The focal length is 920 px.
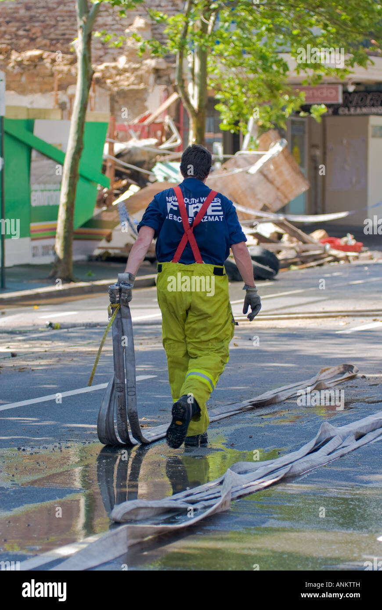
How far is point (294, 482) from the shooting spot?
5.11 metres

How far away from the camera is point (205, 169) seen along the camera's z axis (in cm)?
592

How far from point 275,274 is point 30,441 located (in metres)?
12.1

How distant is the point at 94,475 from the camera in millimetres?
5246

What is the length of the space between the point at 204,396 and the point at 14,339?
6050mm

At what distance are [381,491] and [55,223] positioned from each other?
642 inches

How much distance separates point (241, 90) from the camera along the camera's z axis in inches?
923

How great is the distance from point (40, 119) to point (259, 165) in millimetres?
5824

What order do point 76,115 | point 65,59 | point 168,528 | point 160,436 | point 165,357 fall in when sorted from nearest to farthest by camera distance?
1. point 168,528
2. point 160,436
3. point 165,357
4. point 76,115
5. point 65,59

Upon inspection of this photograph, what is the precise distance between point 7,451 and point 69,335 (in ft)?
18.2

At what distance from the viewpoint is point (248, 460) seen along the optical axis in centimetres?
555

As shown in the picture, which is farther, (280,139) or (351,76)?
(351,76)

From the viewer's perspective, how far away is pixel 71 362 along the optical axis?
9.40 metres

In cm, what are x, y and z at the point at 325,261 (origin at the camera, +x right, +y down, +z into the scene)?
(313, -100, 2147)

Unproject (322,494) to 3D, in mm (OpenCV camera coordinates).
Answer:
(693, 998, 4855)

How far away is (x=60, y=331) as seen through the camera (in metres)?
11.7

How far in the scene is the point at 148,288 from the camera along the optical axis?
17.5 metres

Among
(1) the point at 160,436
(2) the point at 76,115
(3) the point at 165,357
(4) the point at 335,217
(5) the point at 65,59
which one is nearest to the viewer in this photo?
(1) the point at 160,436

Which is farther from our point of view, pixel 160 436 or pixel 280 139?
pixel 280 139

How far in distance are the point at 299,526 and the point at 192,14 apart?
16301mm

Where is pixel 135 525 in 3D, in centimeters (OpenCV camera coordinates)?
(-26, 101, 422)

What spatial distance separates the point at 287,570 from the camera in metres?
3.81
